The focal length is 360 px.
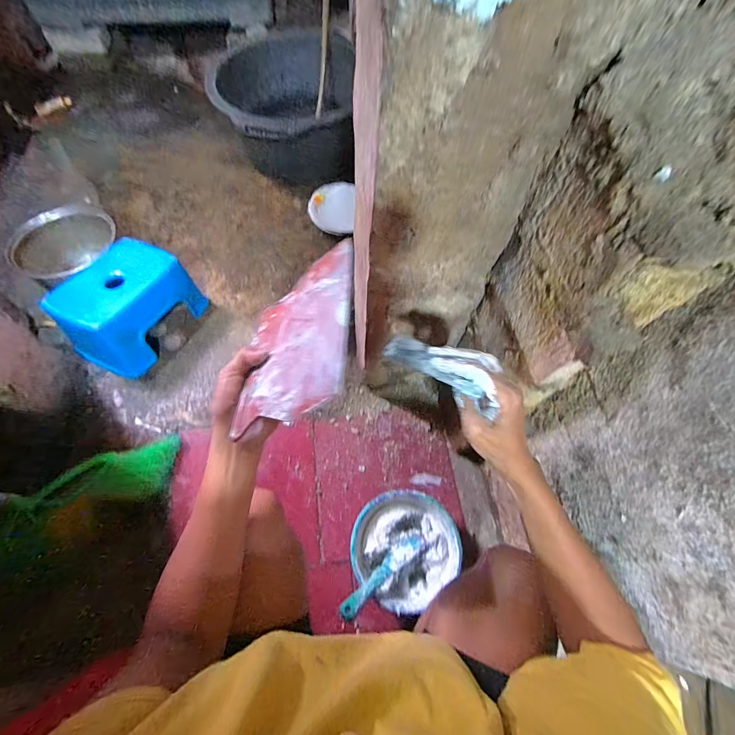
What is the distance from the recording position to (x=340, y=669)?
277 millimetres

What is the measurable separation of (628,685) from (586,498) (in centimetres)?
19.0

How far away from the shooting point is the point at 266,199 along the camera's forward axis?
3.990 feet

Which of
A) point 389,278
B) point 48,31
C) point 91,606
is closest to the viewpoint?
point 389,278

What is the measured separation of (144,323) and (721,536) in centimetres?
101.5

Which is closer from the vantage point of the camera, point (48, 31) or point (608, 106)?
point (608, 106)

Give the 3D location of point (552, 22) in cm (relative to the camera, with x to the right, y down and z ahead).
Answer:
(13.1, -24.4, 25.6)

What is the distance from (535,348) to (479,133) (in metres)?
0.240

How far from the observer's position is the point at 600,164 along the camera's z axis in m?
0.299

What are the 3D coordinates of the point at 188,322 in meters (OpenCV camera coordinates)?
(-0.479, -0.121, 0.962)

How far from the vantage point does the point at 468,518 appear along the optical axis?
76.0cm

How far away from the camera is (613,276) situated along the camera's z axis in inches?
12.18

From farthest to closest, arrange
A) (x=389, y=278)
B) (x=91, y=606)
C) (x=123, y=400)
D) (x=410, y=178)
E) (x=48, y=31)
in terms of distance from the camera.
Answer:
(x=48, y=31), (x=123, y=400), (x=91, y=606), (x=389, y=278), (x=410, y=178)

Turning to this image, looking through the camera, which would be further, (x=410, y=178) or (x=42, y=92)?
(x=42, y=92)

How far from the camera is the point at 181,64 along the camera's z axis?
5.178 ft

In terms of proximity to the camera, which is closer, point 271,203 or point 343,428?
point 343,428

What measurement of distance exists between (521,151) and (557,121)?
34mm

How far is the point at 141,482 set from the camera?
2.391 ft

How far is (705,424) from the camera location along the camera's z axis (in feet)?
0.945

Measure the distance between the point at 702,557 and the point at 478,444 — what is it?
0.660 ft

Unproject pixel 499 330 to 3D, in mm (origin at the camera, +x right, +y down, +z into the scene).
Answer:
(192, -54, 525)

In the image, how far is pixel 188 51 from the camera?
154.6 cm

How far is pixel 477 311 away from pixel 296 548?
436 millimetres
